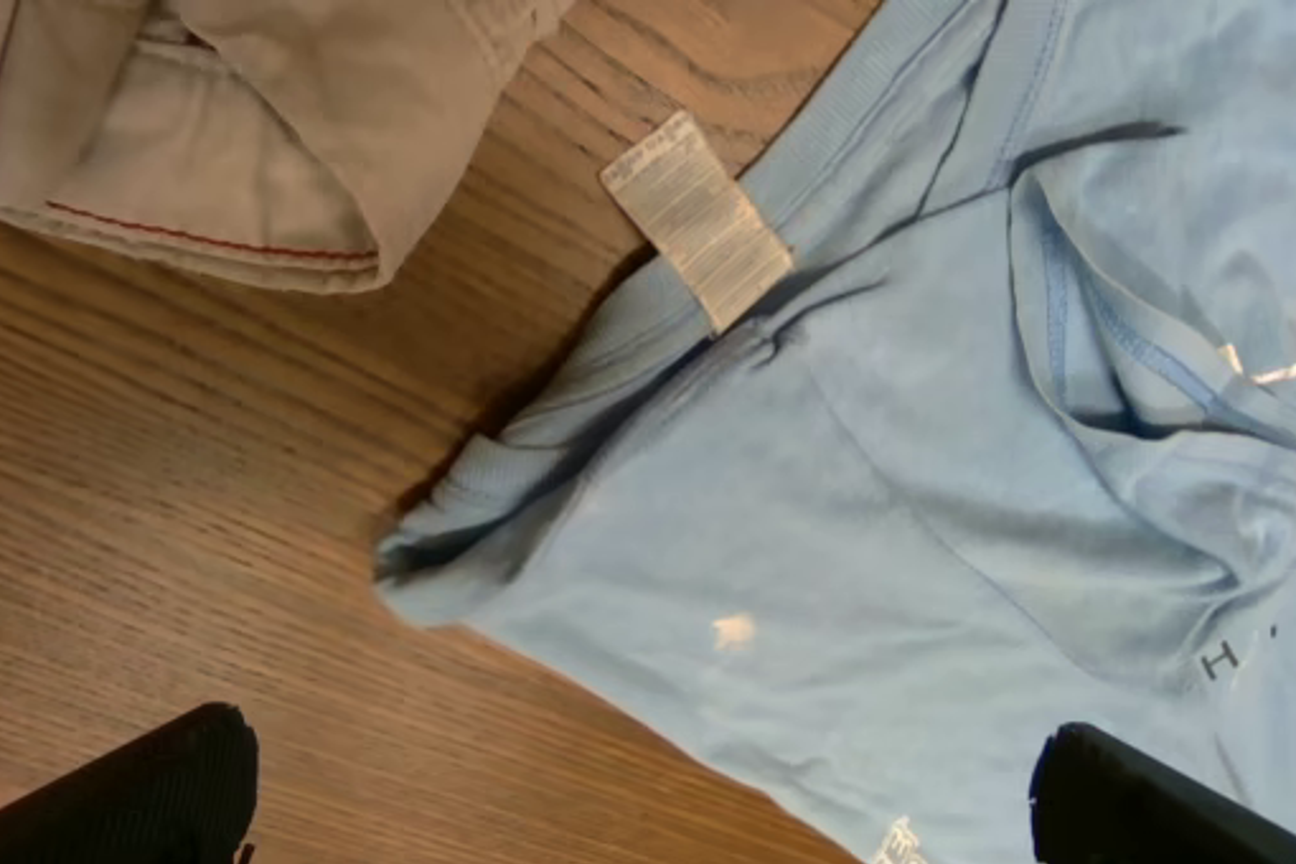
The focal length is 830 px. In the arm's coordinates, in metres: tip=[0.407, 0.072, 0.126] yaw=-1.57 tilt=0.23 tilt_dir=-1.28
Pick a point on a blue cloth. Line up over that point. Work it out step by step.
Blue cloth: at (1030, 494)
Going straight down, the gripper lands at: (538, 403)
Error right in the picture ≈ 0.147 m
Error up in the picture ≈ -0.036 m
Picture right, in the arm's axes = (cos(yaw), sin(yaw)) = (cos(-1.57), sin(-1.57)) = (0.001, -1.000)
Picture up, in the arm's axes = (-sin(yaw), cos(yaw)) = (1.000, 0.001)
Move = error right × picture right + error up × picture up = 0.147 × (0.001, -1.000) + (-0.036) × (1.000, 0.001) = (-0.036, -0.147) m
Target = tip + move = (0.407, 0.072) + (-0.036, -0.147) = (0.371, -0.075) m
Length of the move = √((-0.036)² + (-0.147)²) = 0.151 m
Already lined up (within 0.02 m)? 0.151 ≥ 0.02, so no
